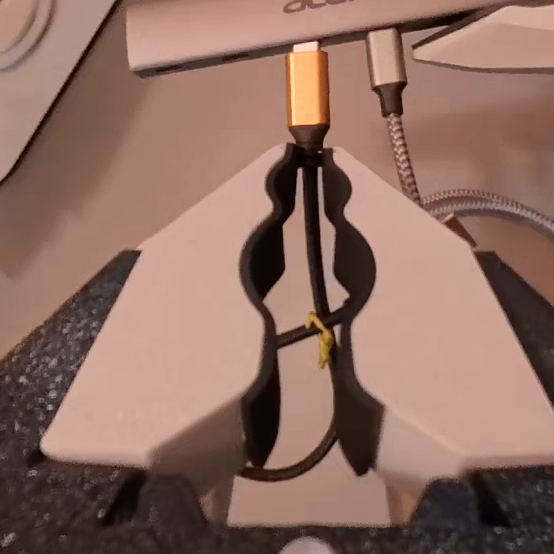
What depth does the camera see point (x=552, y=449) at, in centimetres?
6.6cm.
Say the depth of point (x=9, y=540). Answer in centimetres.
Estimated at 6.2cm.
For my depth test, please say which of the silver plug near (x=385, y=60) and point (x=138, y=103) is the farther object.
point (x=138, y=103)
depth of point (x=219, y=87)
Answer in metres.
Somewhere near 0.310m.
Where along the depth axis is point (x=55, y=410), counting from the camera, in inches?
The camera is 2.9in from point (x=55, y=410).
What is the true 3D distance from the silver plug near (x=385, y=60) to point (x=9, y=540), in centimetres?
Just about 12.8cm.
